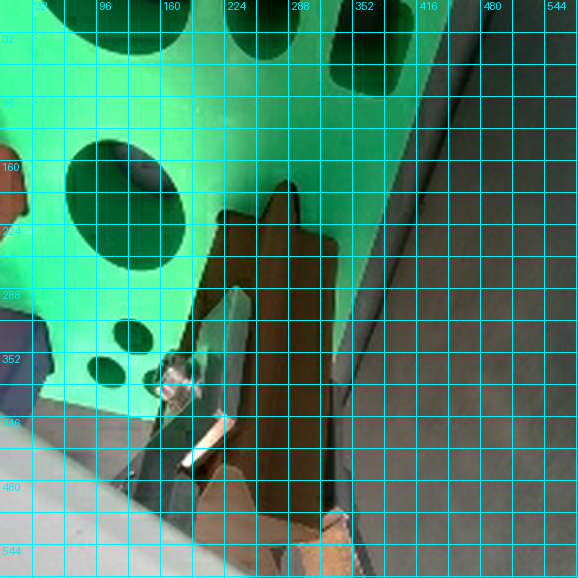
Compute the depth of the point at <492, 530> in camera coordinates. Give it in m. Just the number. 0.247
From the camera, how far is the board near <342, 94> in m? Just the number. 0.161
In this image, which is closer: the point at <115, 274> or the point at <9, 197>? point at <9, 197>
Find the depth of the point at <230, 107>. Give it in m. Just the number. 0.166
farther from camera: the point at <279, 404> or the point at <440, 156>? point at <440, 156>
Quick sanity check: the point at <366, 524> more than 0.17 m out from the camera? Yes.
